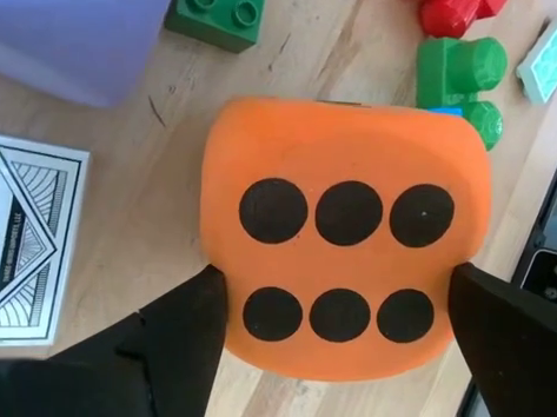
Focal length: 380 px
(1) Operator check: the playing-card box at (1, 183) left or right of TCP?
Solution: left
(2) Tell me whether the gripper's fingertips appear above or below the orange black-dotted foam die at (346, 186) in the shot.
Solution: below
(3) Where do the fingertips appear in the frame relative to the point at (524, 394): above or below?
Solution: above
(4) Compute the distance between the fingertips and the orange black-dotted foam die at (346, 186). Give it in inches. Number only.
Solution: 1.2
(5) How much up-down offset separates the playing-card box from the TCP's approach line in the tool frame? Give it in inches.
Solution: up by 1.0
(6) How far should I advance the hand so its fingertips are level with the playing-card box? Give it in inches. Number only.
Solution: 0.4
